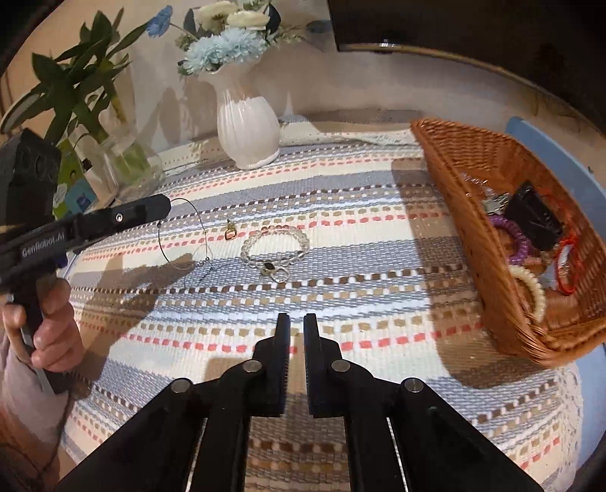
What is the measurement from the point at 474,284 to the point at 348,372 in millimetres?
148

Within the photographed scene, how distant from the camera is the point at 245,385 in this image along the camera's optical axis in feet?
0.230

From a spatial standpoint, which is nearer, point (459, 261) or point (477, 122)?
point (459, 261)

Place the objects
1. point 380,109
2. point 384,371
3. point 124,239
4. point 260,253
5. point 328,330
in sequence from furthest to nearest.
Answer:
point 380,109, point 124,239, point 260,253, point 328,330, point 384,371

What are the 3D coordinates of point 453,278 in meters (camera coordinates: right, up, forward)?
(0.127, -0.016, 0.160)

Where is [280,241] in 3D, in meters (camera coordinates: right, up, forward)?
(-0.017, 0.016, 0.226)

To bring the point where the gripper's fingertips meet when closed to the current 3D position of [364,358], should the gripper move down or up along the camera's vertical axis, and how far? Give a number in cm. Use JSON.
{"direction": "down", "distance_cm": 3.0}

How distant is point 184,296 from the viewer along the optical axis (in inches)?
8.05

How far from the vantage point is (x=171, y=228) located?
0.286 m

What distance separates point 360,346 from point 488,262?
0.099 metres

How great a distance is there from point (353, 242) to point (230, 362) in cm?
14.5

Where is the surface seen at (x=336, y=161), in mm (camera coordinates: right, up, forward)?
(54, 139, 310)

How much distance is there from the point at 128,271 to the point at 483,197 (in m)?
0.435

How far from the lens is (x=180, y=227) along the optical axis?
282 mm

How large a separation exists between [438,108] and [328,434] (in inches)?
20.58

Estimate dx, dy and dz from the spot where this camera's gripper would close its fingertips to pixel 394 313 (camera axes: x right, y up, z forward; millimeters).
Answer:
(68, -3, 27)

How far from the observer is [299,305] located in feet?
0.578

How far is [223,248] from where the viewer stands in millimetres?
236

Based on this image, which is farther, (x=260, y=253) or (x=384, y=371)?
(x=260, y=253)

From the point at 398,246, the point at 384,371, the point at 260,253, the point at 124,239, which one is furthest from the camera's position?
the point at 124,239

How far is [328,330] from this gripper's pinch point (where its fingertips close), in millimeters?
39

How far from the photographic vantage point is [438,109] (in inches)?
12.95

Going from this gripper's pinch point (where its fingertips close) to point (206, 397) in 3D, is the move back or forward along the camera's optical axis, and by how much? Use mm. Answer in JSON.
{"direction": "back", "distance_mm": 61}

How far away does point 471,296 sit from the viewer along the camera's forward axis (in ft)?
0.478

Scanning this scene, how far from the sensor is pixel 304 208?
0.826 feet

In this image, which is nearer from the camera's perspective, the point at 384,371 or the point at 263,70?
the point at 384,371

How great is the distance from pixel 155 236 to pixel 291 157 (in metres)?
0.238
